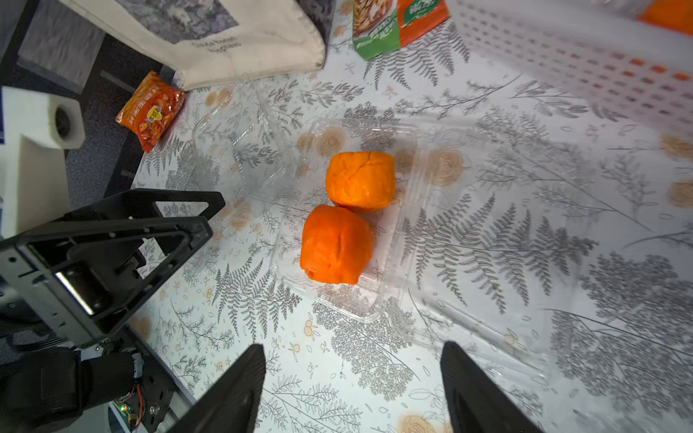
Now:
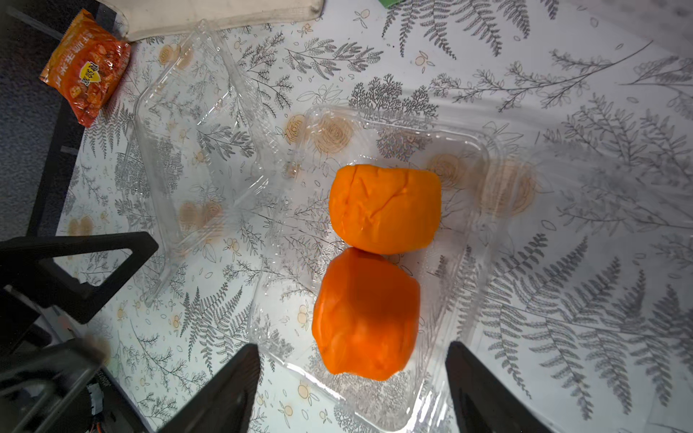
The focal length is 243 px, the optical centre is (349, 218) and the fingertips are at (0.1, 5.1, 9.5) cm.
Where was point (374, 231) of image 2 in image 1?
[350, 189]
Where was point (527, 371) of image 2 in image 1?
[463, 287]
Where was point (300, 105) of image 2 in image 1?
[308, 126]
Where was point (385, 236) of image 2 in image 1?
[356, 192]
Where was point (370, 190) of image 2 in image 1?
[348, 165]
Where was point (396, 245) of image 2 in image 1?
[363, 198]
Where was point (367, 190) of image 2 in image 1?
[346, 165]
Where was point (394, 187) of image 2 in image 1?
[362, 161]
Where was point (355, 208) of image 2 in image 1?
[339, 177]
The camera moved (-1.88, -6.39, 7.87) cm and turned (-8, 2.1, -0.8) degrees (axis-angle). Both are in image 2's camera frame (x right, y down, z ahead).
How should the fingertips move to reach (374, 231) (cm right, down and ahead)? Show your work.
Same point in image 1: (350, 189)
Lens distortion: small
Corrected for the turn = (350, 189) rotated by (8, -2.1, 0.8) degrees = (342, 154)
Shift in y = 154 - 231 = -77 px
Pixels from centre = 154 - 218 = -64 px
Depth = (focal length × move down - pixels from centre × move ahead) / shift = (243 × (-6.39) - (-64) × 7.87) / (-77) = (-1552.77 - (-503.68)) / (-77) = -1049.09 / (-77) = 13.6 cm
Right of the camera = (x - centre x) × depth / focal length = (374 - 349) × 13.6 / 243 = 1.4 cm
Down from the camera = (y - centre y) × depth / focal length = (231 - 218) × 13.6 / 243 = 0.7 cm
Offset = (right, down, depth) - fingertips = (1.4, 0.7, 13.6) - (0.1, 5.1, 9.5) = (1.3, -4.4, 4.1) cm
Between the fingers? no
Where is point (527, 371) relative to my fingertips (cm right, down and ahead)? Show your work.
Same point in image 1: (463, 287)
Lens distortion: small
Corrected for the turn = (463, 287) rotated by (8, -2.1, 0.8) degrees = (448, 252)
Shift in y = 252 - 371 = -119 px
Pixels from centre = 252 - 218 = 34 px
Depth = (focal length × move down - pixels from centre × move ahead) / shift = (243 × (-6.39) - 34 × 7.87) / (-119) = (-1552.77 - 267.58) / (-119) = -1820.35 / (-119) = 15.3 cm
Right of the camera ≈ 11.3 cm
Down from the camera ≈ 9.0 cm
Offset = (right, down, depth) - fingertips = (11.3, 9.0, 15.3) - (0.1, 5.1, 9.5) = (11.2, 3.9, 5.8) cm
Between the fingers? no
